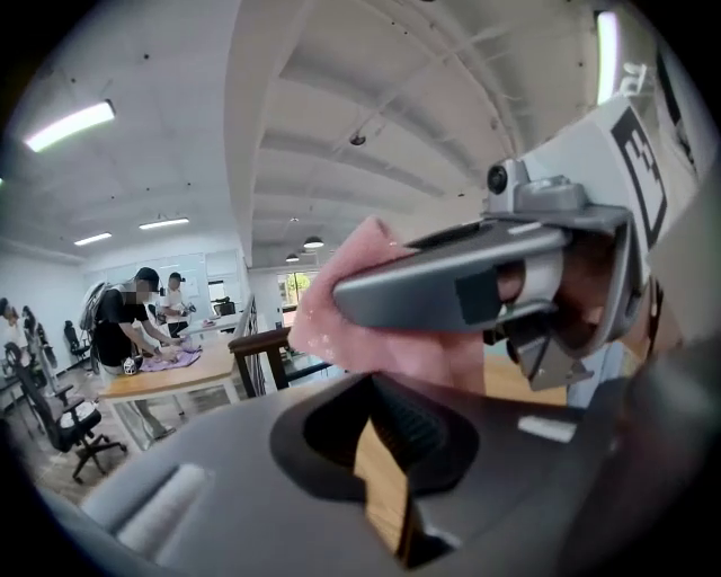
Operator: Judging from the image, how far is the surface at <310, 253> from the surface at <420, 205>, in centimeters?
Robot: roughly 531 centimetres
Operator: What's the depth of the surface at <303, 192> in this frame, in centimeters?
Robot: I'd estimate 438 centimetres.
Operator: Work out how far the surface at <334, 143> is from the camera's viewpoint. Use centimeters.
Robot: Close to 293 centimetres.
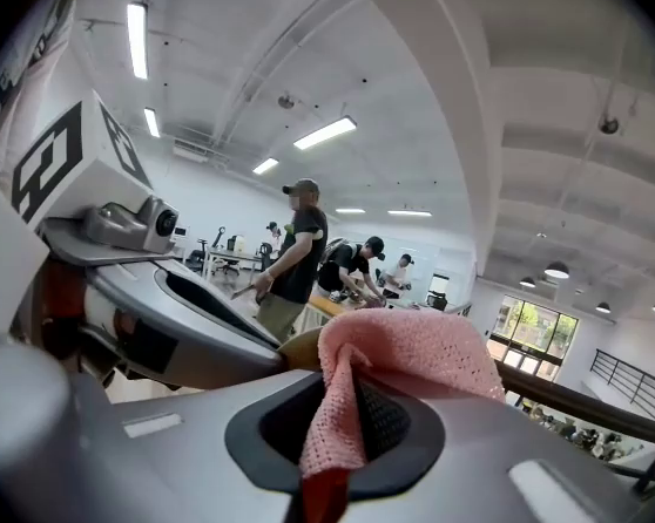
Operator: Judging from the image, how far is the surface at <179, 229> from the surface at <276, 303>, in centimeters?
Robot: roughly 470 centimetres
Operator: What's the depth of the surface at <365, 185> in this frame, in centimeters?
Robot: I'd estimate 585 centimetres.
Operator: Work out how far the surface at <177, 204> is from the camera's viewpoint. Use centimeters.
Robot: Close to 445 centimetres.
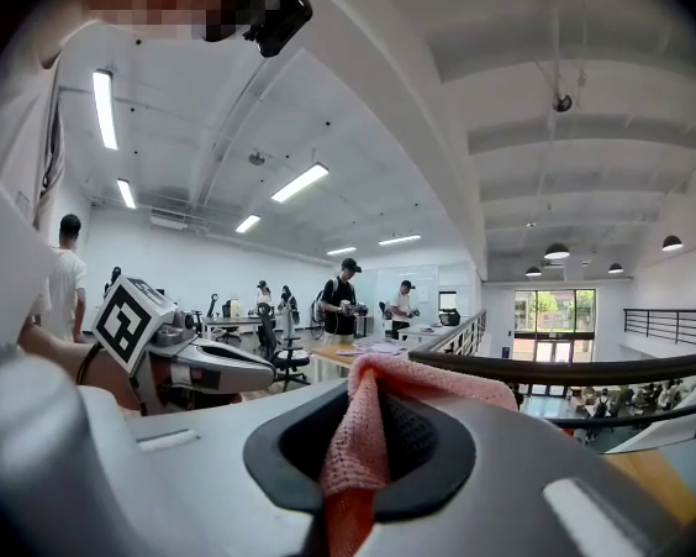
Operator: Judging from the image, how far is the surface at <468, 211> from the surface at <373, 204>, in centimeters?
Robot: roughly 350 centimetres
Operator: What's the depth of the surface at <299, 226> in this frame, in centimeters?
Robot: I'd estimate 660 centimetres.
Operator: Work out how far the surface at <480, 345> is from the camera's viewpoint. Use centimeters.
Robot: Close to 423 centimetres.
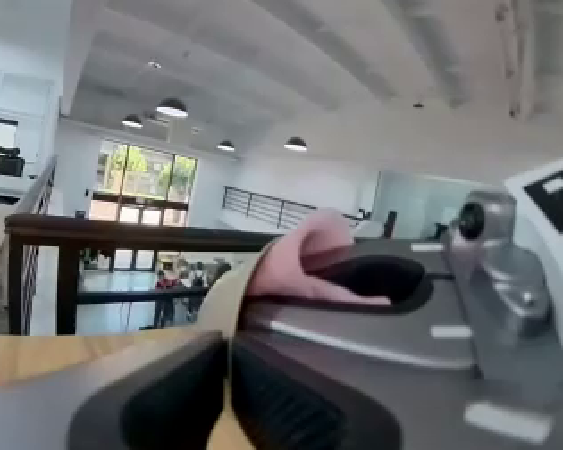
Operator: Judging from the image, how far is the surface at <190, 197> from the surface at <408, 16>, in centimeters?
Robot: roughly 669 centimetres
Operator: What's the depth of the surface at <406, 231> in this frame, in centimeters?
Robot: I'd estimate 780 centimetres.
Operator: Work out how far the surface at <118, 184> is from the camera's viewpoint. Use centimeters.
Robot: Close to 655 centimetres.
